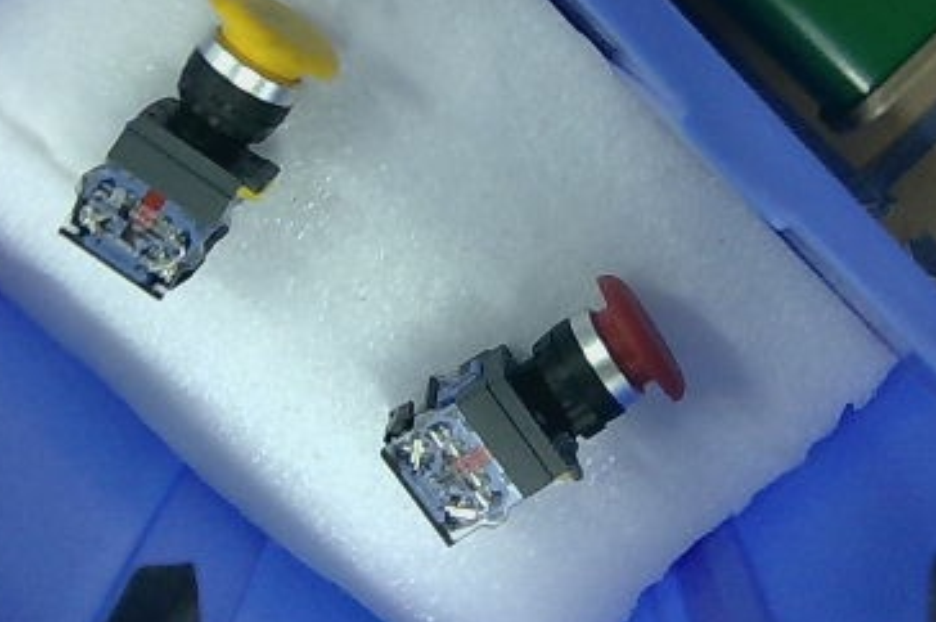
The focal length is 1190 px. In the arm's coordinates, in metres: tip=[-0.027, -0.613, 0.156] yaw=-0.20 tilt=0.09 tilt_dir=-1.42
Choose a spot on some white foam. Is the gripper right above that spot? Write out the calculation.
White foam: pixel (474, 170)
Where the gripper would land: (491, 273)
Error right in the picture: about -0.004 m
Error up in the picture: about 0.027 m
Picture right, in the arm's axes = (cos(yaw), sin(yaw)) = (cos(-0.20), sin(-0.20)) = (0.980, -0.199)
Picture up, in the arm's axes = (-sin(yaw), cos(yaw)) = (0.199, 0.980)
Move = error right * picture right + error up * picture up = -0.004 * (0.980, -0.199) + 0.027 * (0.199, 0.980) = (0.001, 0.027) m
New position = tip + move = (-0.027, -0.613) + (0.001, 0.027) = (-0.026, -0.586) m
Distance to move = sqrt(0.001^2 + 0.027^2) = 0.027 m
Lined up (within 0.02 m)? 0.027 >= 0.02, so no
